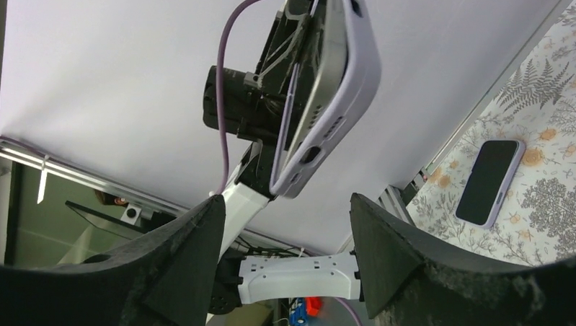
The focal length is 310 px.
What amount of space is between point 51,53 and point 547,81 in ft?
3.044

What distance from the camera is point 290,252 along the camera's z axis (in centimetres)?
89.4

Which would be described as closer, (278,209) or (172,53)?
(172,53)

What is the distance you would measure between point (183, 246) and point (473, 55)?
29.22 inches

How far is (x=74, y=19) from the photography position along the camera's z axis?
0.614m

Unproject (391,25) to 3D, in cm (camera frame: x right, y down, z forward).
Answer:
(20.8, -27.5, 62.0)

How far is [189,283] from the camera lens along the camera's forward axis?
98 mm

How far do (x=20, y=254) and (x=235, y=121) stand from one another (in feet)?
12.350

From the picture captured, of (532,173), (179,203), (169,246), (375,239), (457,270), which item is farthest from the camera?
(179,203)

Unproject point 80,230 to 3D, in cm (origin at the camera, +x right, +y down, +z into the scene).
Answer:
(-192.6, 62.5, 286.5)

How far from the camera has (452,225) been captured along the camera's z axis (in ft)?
1.828

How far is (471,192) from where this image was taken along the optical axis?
52.7 centimetres

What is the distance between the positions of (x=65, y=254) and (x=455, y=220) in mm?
3563

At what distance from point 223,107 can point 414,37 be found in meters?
0.479

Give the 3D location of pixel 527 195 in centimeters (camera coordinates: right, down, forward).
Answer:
(34.8, 4.7, 44.9)

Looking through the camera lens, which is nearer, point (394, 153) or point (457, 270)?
point (457, 270)

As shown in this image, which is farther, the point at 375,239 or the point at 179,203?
the point at 179,203

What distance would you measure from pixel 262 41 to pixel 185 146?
1.012ft

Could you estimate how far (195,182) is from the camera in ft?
2.634

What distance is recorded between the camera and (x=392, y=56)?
651 mm

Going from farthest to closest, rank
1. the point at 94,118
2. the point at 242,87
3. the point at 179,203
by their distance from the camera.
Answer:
the point at 179,203 → the point at 94,118 → the point at 242,87

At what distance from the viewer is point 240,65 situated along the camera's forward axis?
65.9cm

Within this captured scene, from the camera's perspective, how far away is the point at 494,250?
46.3cm
